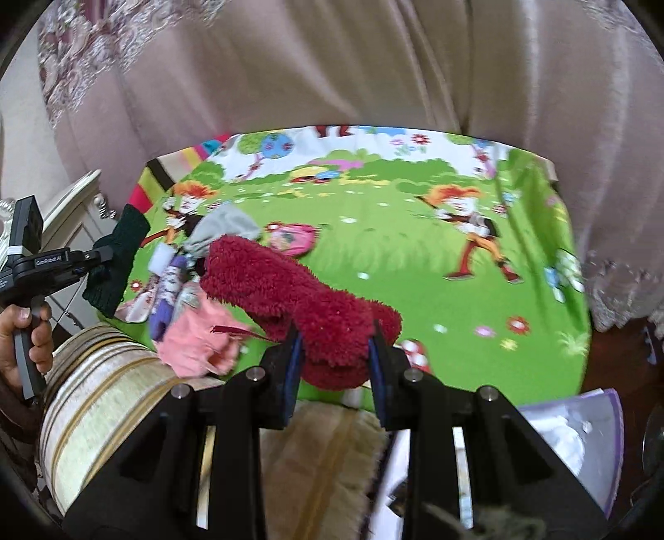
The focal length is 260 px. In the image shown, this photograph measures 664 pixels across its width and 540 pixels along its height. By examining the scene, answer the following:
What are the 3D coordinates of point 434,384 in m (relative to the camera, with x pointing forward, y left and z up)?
(0.070, -0.032, -0.040)

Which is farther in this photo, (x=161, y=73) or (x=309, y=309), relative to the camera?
(x=161, y=73)

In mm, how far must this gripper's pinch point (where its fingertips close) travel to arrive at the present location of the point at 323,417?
117

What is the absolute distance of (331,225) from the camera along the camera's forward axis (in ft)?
1.358

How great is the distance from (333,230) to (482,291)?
9.48 inches

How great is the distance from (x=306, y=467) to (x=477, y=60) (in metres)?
0.700

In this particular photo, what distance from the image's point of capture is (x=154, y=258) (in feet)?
1.016

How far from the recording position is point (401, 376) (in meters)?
0.077

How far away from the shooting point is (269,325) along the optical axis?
127 mm

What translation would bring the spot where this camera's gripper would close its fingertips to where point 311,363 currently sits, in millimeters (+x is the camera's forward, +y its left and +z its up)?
(-16, 12, -13)

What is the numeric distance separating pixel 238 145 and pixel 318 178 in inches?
13.13

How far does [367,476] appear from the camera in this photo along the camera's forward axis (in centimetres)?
14.9

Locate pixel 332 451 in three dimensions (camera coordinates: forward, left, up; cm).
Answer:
(15.6, 0.2, -14.9)

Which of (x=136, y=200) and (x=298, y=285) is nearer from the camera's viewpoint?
(x=298, y=285)

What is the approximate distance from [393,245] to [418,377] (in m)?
0.303

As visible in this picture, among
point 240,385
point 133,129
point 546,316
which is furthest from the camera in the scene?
point 133,129

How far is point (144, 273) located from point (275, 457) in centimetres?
41.7

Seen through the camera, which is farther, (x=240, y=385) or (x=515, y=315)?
(x=515, y=315)

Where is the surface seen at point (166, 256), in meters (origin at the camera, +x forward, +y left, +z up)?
(0.310, 0.243, 0.002)

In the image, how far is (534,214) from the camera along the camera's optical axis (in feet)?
1.080

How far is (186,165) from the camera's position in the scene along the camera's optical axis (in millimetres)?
567

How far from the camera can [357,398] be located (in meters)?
0.219

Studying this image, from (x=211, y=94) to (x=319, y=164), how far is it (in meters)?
0.391

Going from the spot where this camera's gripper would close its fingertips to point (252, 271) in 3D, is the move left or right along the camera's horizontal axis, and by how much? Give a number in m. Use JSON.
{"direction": "left", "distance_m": 0.042}

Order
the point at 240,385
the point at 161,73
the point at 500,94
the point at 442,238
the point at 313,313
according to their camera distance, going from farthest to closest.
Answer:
the point at 161,73 > the point at 500,94 > the point at 442,238 > the point at 313,313 > the point at 240,385

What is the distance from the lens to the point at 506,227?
368 millimetres

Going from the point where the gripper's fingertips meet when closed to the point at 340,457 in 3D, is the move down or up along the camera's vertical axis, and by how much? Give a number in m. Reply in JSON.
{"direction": "down", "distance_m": 0.117}
